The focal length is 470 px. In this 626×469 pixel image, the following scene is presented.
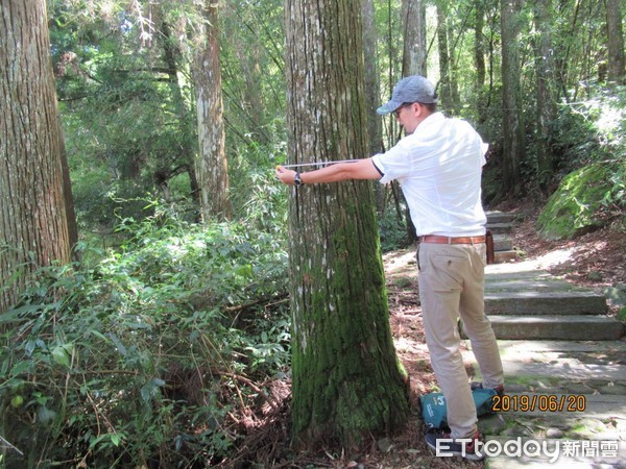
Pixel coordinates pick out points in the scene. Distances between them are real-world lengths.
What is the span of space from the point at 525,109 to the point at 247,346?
45.2 feet

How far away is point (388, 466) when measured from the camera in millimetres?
3000

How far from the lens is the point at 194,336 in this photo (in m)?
3.55

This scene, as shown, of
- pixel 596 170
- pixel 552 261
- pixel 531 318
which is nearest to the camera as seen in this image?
pixel 531 318

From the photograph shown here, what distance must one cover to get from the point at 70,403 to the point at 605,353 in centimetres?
428

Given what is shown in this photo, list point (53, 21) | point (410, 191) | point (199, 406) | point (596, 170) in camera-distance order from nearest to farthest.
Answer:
point (410, 191) < point (199, 406) < point (596, 170) < point (53, 21)

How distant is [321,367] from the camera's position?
3262 mm

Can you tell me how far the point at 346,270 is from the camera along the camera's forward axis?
3.25m

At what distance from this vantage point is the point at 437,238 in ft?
9.50

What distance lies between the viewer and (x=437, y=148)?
2.84 m

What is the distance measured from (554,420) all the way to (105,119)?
42.1ft

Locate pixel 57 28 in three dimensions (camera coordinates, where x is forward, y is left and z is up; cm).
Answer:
(1192, 644, 520)

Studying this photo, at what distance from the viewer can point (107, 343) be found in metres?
3.22

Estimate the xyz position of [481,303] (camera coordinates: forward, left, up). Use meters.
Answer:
(3.16, -1.13, -0.46)

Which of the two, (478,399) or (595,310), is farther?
(595,310)

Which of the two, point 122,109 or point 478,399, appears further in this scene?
point 122,109

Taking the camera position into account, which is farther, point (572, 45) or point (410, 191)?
point (572, 45)

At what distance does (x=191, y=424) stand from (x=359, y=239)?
6.34ft

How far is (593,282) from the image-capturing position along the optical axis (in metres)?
5.83

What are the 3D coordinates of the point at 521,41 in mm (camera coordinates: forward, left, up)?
(12719, -5604, 5211)

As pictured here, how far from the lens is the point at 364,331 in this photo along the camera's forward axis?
3297 mm

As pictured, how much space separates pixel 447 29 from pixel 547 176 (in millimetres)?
9320

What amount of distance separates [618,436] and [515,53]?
1282cm
